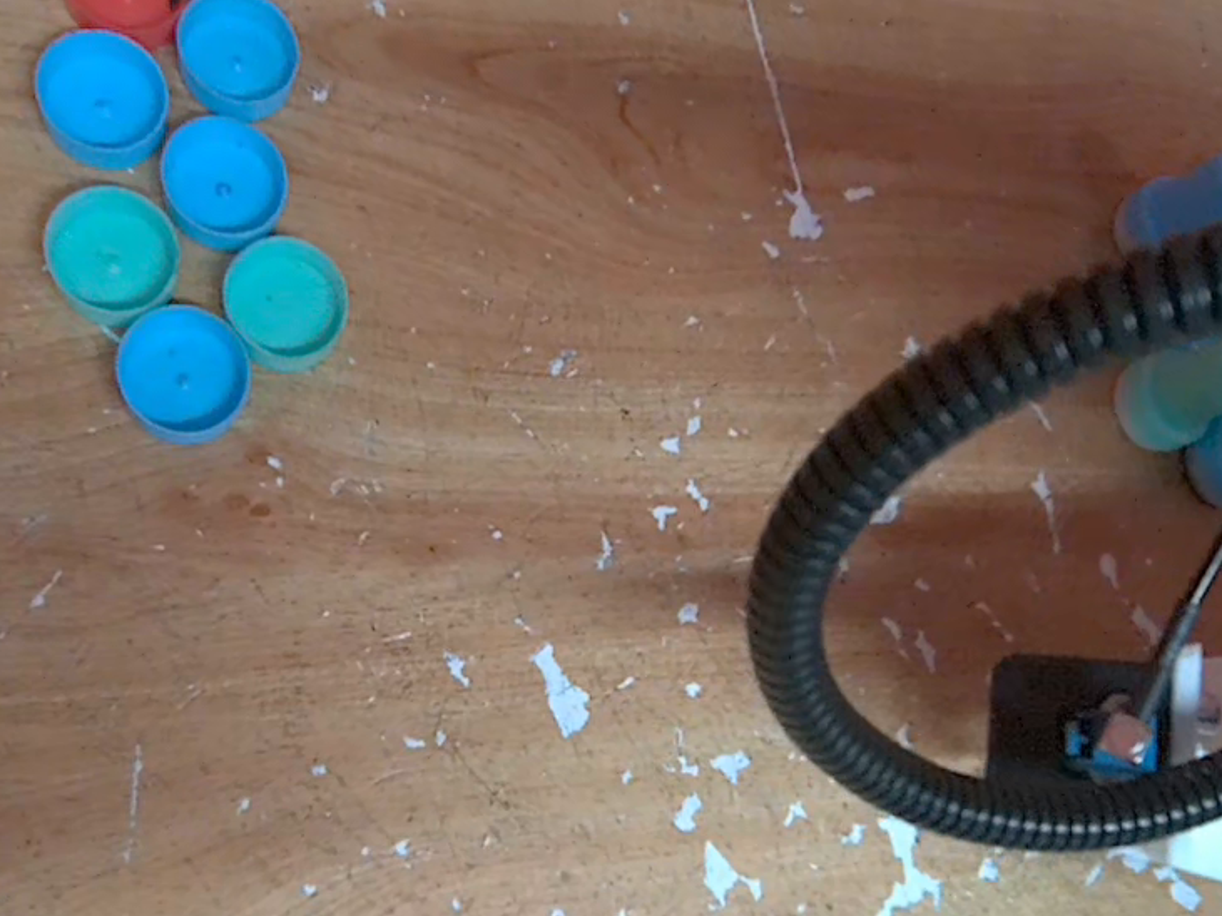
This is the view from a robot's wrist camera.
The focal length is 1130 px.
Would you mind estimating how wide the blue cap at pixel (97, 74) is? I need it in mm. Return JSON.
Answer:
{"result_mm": 27}
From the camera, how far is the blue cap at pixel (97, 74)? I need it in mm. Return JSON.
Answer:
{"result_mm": 241}
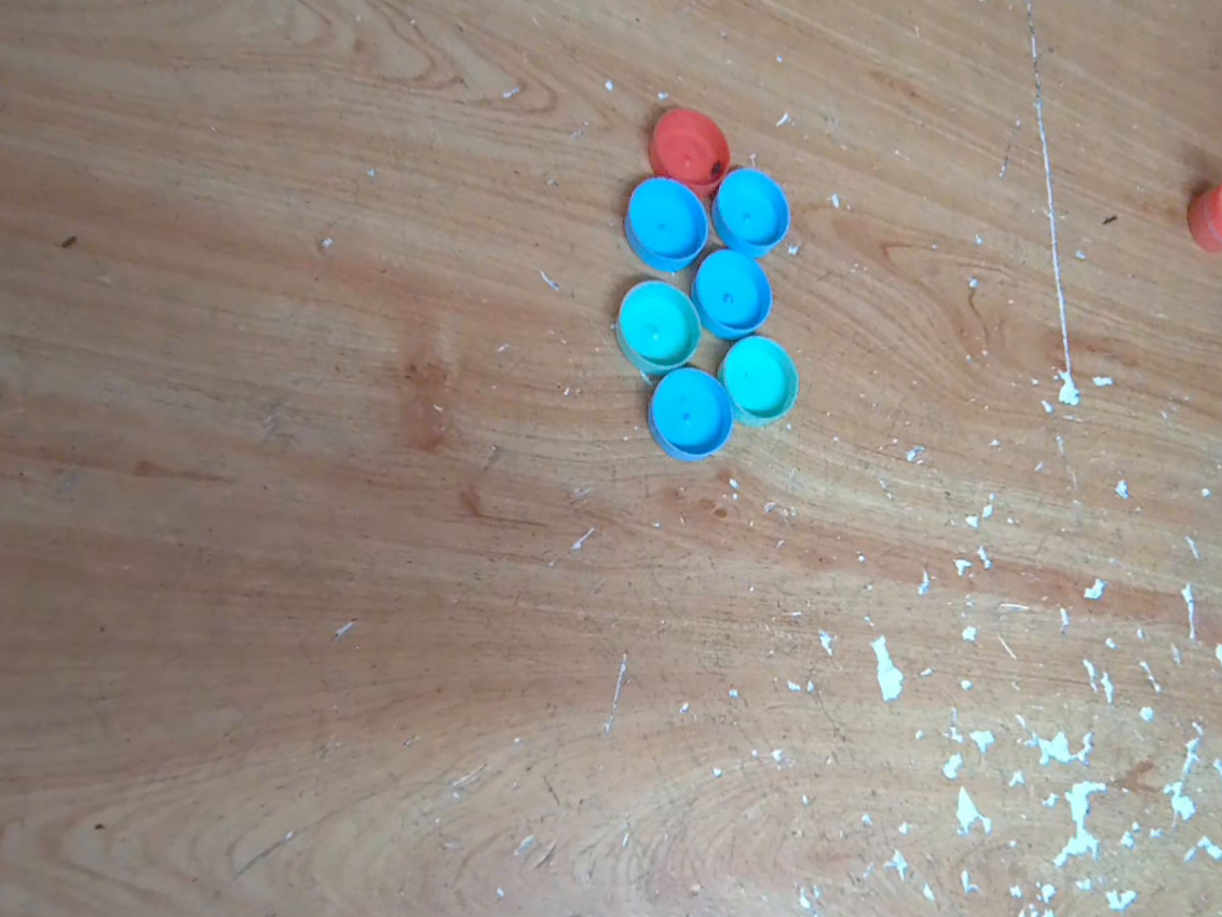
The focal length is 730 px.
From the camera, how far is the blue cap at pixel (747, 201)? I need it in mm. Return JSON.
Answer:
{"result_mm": 250}
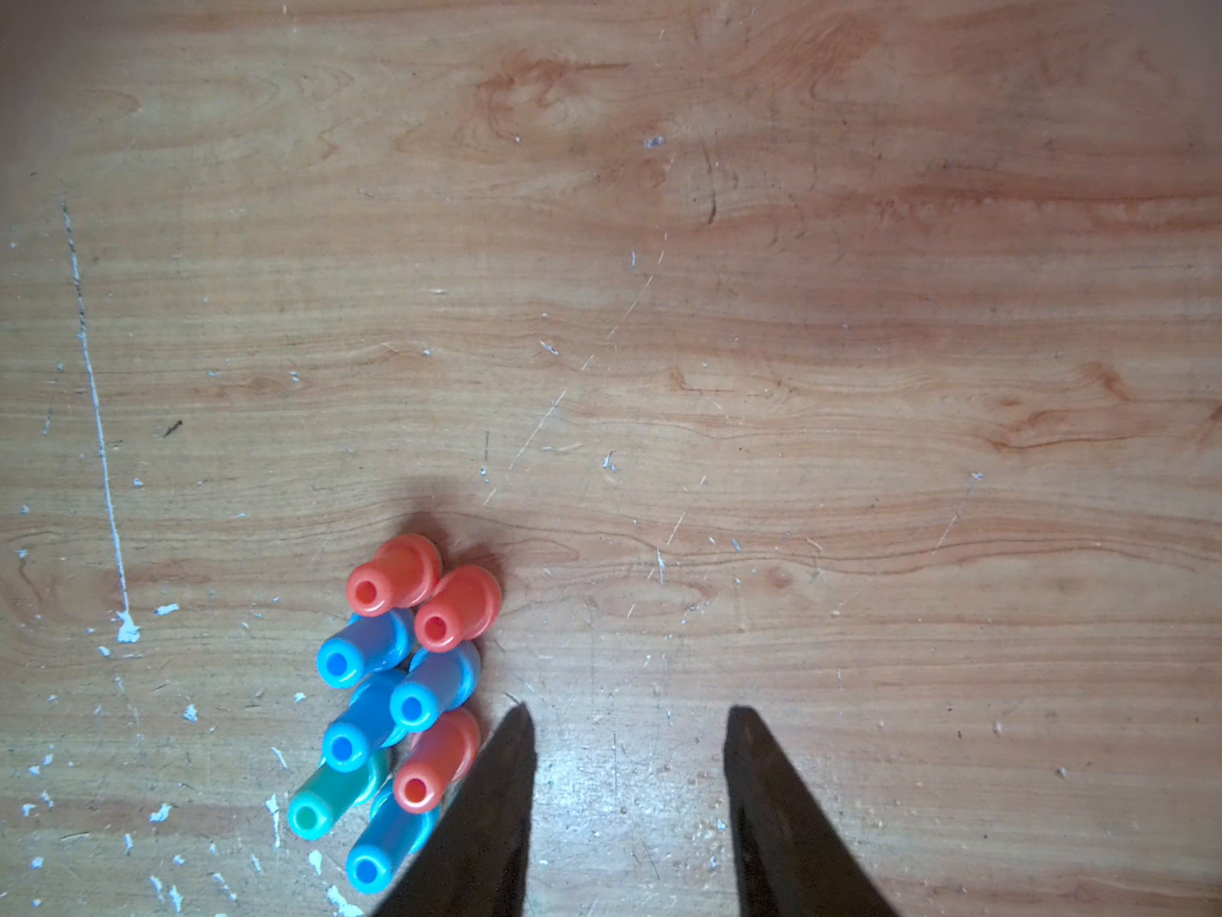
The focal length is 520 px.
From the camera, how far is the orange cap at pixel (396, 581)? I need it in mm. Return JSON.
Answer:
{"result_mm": 183}
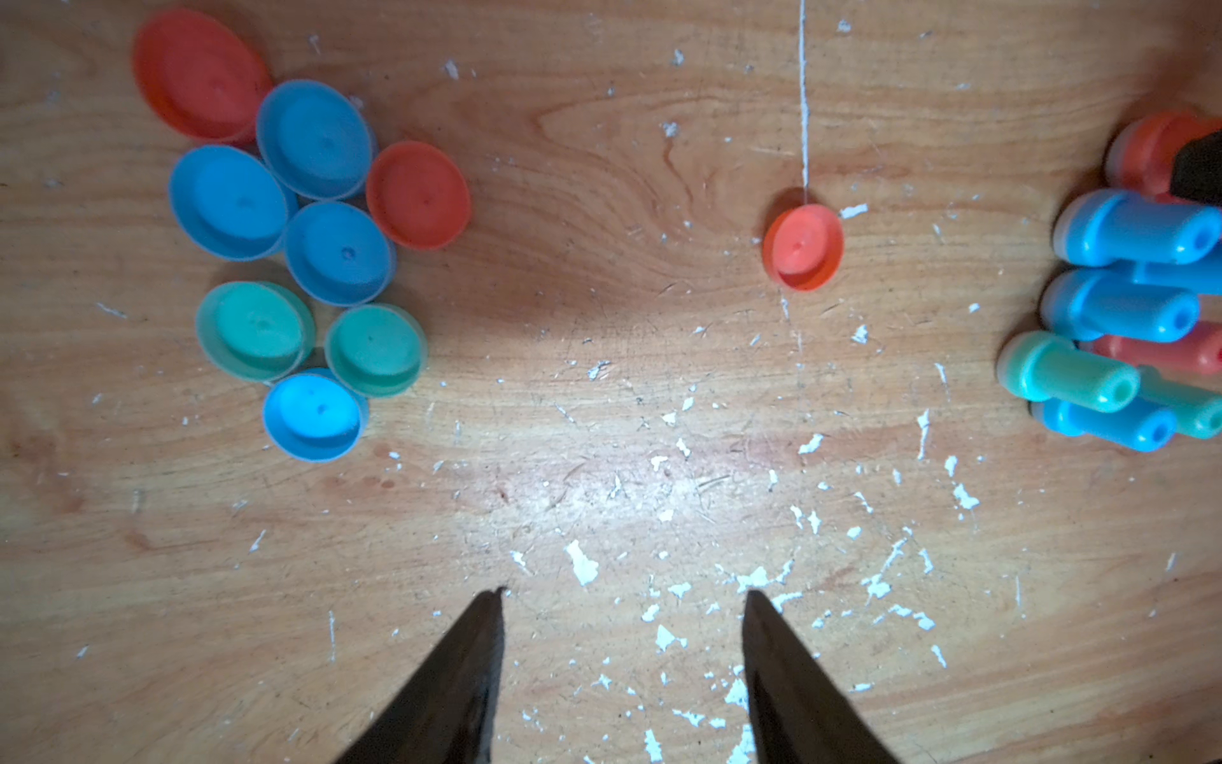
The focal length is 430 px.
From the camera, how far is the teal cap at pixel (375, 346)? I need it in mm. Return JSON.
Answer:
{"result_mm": 129}
